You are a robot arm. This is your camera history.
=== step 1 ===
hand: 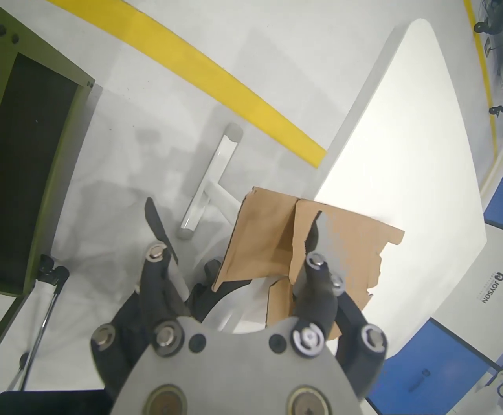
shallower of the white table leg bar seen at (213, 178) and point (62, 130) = point (62, 130)
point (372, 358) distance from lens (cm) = 6
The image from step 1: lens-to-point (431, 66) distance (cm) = 15
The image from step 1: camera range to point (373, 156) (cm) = 16
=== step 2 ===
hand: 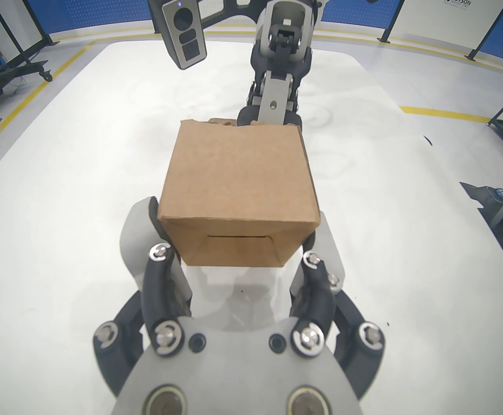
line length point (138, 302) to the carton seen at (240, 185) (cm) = 7
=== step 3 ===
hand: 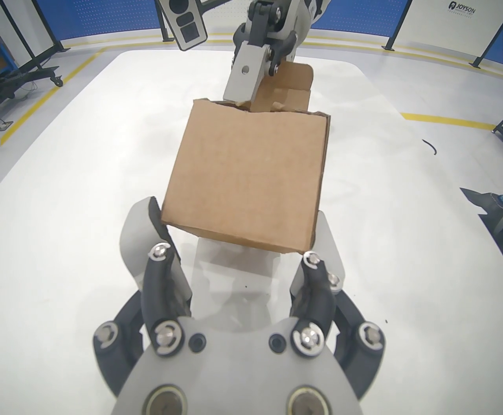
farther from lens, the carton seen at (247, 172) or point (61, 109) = point (61, 109)
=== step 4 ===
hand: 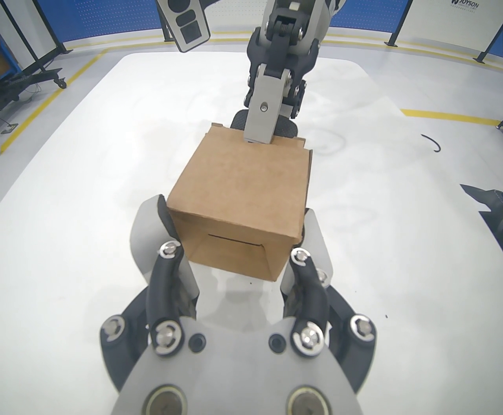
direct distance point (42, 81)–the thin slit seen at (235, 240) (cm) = 277
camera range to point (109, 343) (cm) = 6
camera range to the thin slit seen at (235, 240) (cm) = 12
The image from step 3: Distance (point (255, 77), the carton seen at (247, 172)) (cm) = 8
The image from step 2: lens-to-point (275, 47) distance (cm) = 14
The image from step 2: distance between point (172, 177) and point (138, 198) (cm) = 11
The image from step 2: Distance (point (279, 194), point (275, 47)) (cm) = 13
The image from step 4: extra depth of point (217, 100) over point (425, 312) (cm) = 18
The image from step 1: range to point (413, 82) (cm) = 15
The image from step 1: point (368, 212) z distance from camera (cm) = 19
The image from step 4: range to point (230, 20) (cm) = 215
